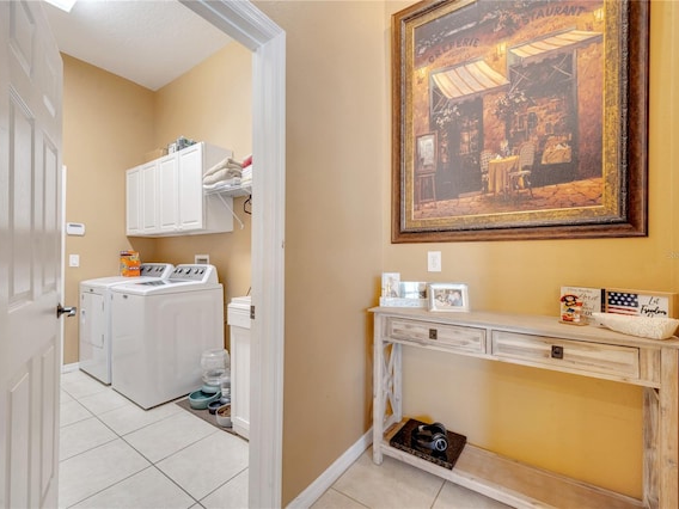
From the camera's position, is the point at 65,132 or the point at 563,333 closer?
the point at 563,333

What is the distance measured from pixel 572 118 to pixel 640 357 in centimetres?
109

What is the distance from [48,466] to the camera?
115cm

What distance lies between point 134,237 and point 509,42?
3.89 m

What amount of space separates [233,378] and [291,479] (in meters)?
0.83

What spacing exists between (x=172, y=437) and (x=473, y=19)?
3129 mm

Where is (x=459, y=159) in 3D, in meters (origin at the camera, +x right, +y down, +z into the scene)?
(0.68, -0.55, 1.80)

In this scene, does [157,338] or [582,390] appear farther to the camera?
[157,338]

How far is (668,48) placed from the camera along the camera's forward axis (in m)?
1.32

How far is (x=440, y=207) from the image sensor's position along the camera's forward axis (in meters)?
1.86

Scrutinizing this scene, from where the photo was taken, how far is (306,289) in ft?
4.81

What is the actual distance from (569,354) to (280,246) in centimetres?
128

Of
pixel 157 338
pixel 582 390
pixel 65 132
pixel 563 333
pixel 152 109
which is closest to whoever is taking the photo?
pixel 563 333

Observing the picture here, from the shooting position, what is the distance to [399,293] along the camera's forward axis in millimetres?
1841

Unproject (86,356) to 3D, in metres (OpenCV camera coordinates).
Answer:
(-2.47, 1.00, 2.88)

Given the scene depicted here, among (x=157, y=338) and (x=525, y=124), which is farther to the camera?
(x=157, y=338)

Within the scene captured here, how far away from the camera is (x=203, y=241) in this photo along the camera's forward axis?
311cm

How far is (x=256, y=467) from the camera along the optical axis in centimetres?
127

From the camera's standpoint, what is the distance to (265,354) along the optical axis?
1.27 metres

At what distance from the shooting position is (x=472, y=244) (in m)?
1.78

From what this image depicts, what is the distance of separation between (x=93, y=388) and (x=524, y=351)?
3.32 m

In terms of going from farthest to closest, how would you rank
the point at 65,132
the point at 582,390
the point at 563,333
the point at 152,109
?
the point at 152,109
the point at 65,132
the point at 582,390
the point at 563,333

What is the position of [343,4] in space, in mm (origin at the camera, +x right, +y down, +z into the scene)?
(17, -1384, 1696)
